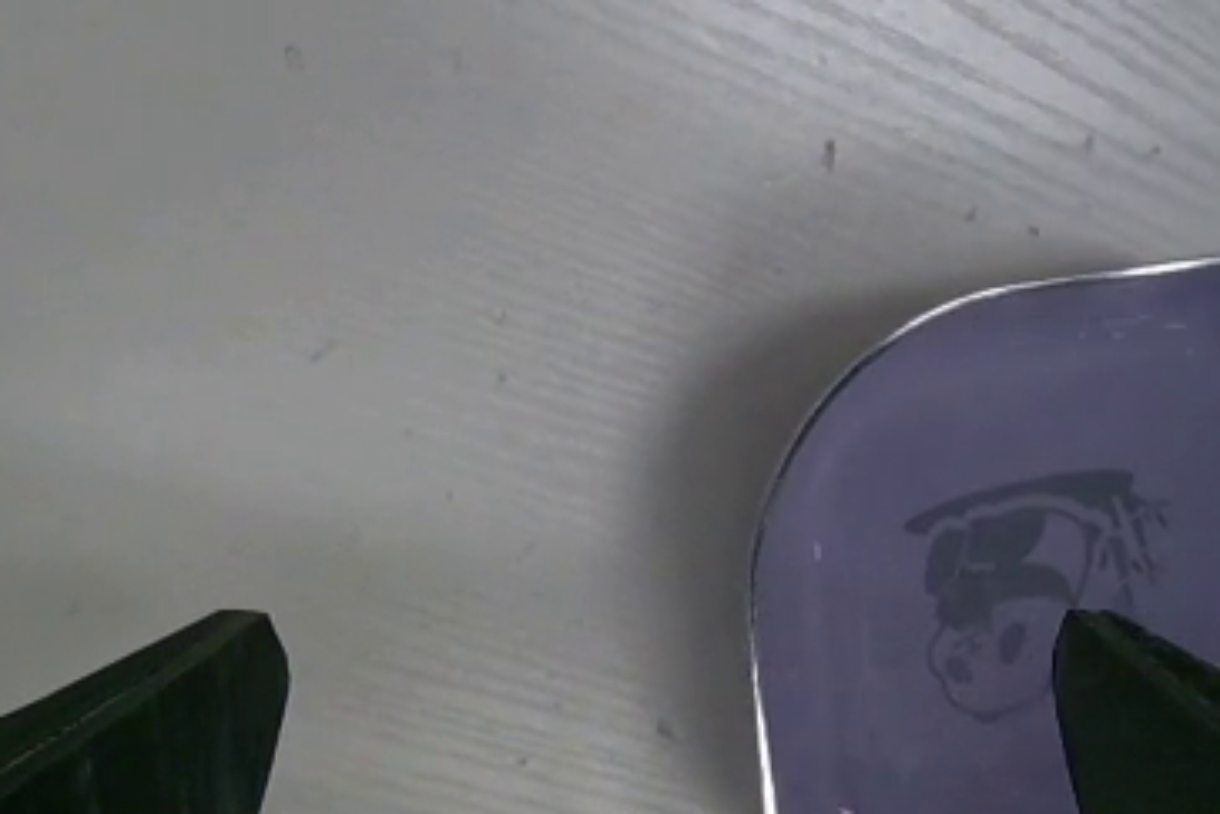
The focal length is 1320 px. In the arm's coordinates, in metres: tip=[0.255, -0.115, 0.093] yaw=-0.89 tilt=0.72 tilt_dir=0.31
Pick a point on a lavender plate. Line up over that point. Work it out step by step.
Lavender plate: at (1214, 450)
Going straight down, the gripper lands at: (539, 487)
Gap right in the picture ≈ 0.136 m
Gap up in the picture ≈ -0.002 m
Picture right, in the arm's axes = (cos(yaw), sin(yaw)) = (cos(-0.89), sin(-0.89)) = (0.629, -0.777)
Picture up, in the arm's axes = (-sin(yaw), cos(yaw)) = (0.777, 0.629)
Move = gap right · picture right + gap up · picture up = 0.136 · (0.629, -0.777) + (-0.002) · (0.777, 0.629) = (0.084, -0.107) m
Target = tip + move = (0.255, -0.115) + (0.084, -0.107) = (0.339, -0.222) m
Distance to move = √(0.084² + (-0.107)²) = 0.136 m
Already lined up (within 0.02 m)? 0.136 ≥ 0.02, so no
